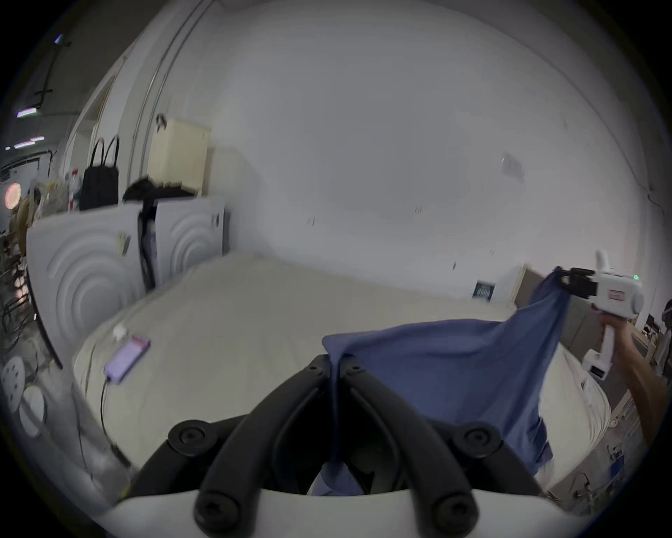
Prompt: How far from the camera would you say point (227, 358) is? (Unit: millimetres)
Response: Roughly 419 millimetres.

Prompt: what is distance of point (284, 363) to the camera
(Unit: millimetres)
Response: It's 453 millimetres away.

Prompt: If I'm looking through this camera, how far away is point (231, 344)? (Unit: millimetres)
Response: The depth is 467 millimetres.

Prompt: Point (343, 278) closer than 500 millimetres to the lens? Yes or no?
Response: no

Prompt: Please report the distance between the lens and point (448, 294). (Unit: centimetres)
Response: It's about 121.1 centimetres away.

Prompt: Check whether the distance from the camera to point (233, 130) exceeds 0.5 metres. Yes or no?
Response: yes

